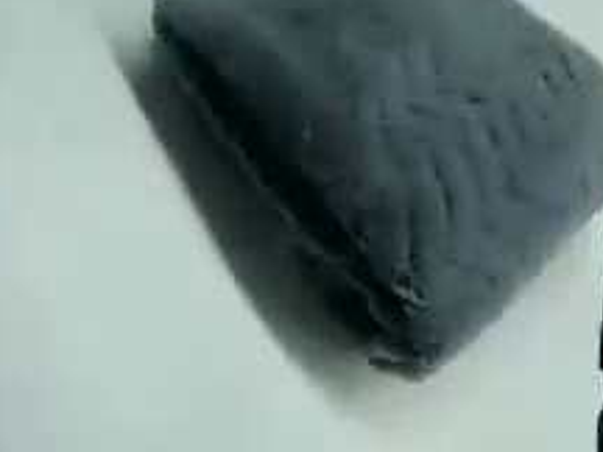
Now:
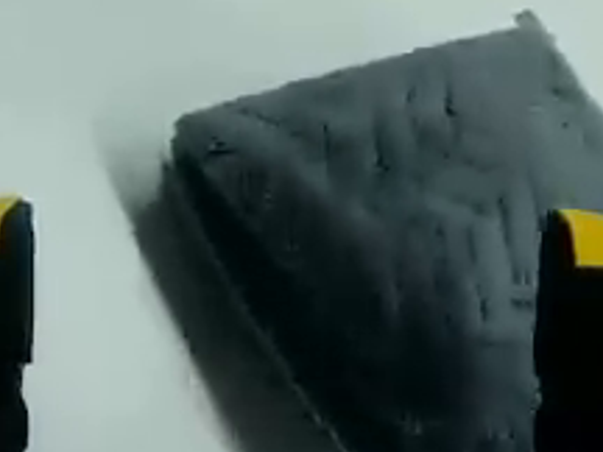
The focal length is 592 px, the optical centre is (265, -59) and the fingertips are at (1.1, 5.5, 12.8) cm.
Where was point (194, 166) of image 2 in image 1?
[170, 26]
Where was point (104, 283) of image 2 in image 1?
[110, 134]
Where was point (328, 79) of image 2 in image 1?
out of view
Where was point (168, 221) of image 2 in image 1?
[157, 82]
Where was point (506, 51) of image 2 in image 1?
out of view
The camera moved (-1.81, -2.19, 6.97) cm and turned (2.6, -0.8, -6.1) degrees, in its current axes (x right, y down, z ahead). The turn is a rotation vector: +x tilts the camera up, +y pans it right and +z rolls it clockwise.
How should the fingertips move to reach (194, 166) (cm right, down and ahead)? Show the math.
In image 1: (170, 26)
Lens distortion: too large to triangulate
Estimated depth ≈ 15.4 cm
Right of the camera ≈ -2.0 cm
Down from the camera ≈ 6.2 cm
Offset = (right, down, depth) - fingertips = (-2.0, 6.2, 15.4) - (1.1, 5.5, 12.8) = (-3.1, 0.7, 2.6) cm
Between the fingers? no
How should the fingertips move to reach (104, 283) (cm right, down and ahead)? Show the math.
In image 1: (110, 134)
Lens distortion: too large to triangulate
Estimated depth ≈ 14.4 cm
Right of the camera ≈ -4.6 cm
Down from the camera ≈ 9.8 cm
Offset = (right, down, depth) - fingertips = (-4.6, 9.8, 14.4) - (1.1, 5.5, 12.8) = (-5.7, 4.3, 1.6) cm
Between the fingers? no
